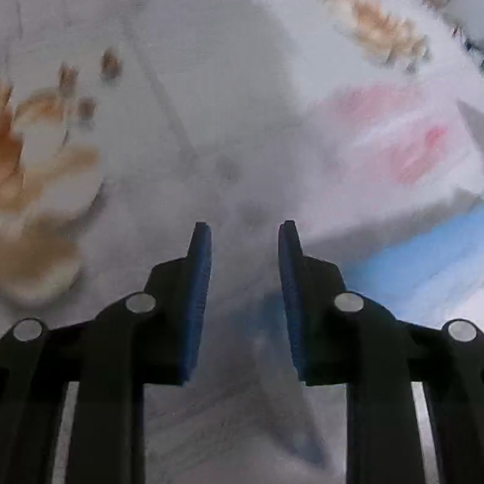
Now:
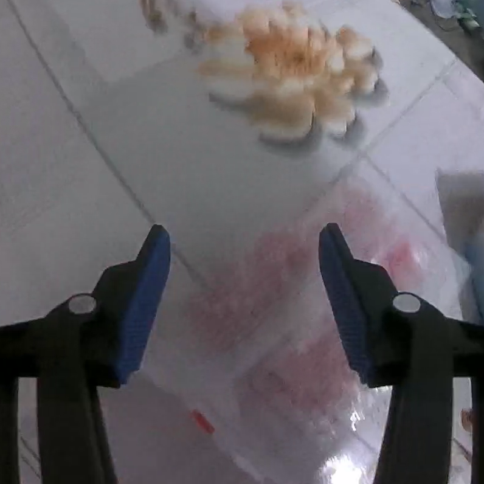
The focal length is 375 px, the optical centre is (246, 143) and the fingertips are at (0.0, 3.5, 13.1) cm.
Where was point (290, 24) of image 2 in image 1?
[378, 6]
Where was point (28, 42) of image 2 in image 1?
out of view
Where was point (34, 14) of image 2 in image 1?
out of view
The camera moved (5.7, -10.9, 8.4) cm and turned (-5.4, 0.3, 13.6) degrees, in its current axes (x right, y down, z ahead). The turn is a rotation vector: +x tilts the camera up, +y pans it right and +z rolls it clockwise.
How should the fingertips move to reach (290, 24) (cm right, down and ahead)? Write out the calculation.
Same point in image 1: (378, 6)
Lens distortion: too large to triangulate
Depth by eye ≈ 22.2 cm
Right of the camera ≈ 2.7 cm
Down from the camera ≈ -7.4 cm
Offset = (right, down, depth) - fingertips = (2.7, -7.4, 22.2) - (0.0, 3.5, 13.1) = (2.7, -10.9, 9.1) cm
Between the fingers? no
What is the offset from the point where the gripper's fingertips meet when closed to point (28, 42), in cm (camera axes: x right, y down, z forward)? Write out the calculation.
Same point in image 1: out of view, so can't triangulate
Depth by eye ≈ 17.8 cm
Right of the camera ≈ -12.2 cm
Down from the camera ≈ -5.6 cm
Offset = (right, down, depth) - fingertips = (-12.2, -5.6, 17.8) - (0.0, 3.5, 13.1) = (-12.2, -9.1, 4.7) cm
Between the fingers? no
